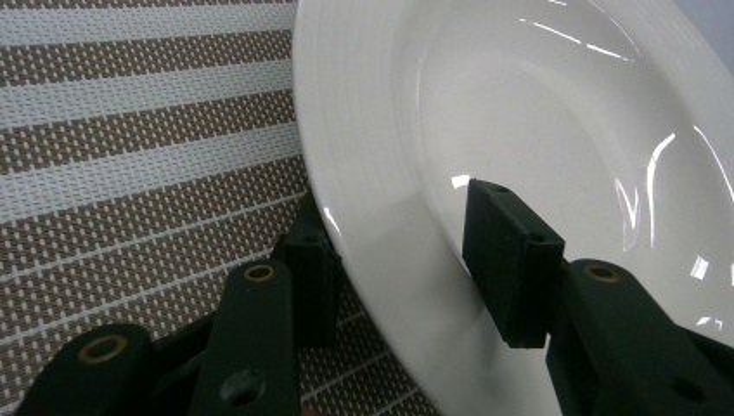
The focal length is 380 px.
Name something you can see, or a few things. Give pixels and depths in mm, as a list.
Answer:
- placemat (130, 130): 98 mm
- plate (520, 104): 148 mm

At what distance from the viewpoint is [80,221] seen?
0.088m

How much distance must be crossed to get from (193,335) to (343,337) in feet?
0.156

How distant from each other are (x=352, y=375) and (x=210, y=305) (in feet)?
0.135

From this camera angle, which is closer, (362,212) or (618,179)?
(362,212)

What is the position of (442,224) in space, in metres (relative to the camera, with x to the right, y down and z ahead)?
(0.020, 0.004, 0.102)

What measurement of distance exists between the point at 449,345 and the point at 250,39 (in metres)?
0.110

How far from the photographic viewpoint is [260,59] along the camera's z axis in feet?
0.396

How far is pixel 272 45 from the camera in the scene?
124mm

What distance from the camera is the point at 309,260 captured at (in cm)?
7.0

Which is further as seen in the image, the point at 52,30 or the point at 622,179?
the point at 622,179

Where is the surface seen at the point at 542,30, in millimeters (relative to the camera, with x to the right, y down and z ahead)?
(76, -77, 161)

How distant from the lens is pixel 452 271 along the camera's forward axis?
0.258 feet

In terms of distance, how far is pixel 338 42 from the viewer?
0.092m

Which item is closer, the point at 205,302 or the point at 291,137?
the point at 205,302

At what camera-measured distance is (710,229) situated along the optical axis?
0.148 meters

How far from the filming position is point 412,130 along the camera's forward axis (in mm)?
105

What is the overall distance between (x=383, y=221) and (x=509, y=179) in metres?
0.075
